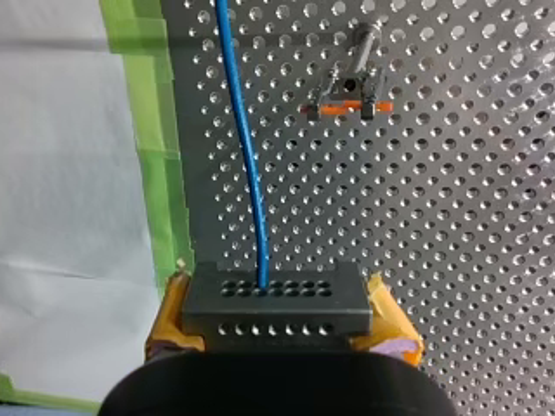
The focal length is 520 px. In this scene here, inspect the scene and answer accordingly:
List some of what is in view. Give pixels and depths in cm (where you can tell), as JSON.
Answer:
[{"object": "cable", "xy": [245, 148]}, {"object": "connector", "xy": [276, 293], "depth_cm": 12.0}, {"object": "orange clip", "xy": [349, 106]}]

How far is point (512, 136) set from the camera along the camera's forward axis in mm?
385

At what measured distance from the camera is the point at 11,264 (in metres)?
0.587

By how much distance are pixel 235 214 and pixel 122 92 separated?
140mm

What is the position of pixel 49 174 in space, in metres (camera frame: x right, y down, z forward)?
(-0.221, -0.033, 0.505)

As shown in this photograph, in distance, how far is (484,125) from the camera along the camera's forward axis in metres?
0.385

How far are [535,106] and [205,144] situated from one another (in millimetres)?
251

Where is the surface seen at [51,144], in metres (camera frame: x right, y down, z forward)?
(-0.211, -0.059, 0.485)

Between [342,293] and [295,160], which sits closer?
[342,293]

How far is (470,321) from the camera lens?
18.43 inches

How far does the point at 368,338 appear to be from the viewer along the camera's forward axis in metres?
0.114

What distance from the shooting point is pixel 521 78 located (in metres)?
0.366

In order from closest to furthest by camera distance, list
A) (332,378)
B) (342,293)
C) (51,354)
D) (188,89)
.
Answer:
(332,378)
(342,293)
(188,89)
(51,354)

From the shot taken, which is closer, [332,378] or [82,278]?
[332,378]

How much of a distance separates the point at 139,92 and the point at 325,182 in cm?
17.1

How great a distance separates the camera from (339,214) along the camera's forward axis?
446 millimetres

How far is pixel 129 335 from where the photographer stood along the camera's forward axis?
0.580m

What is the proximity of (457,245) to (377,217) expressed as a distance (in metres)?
0.070
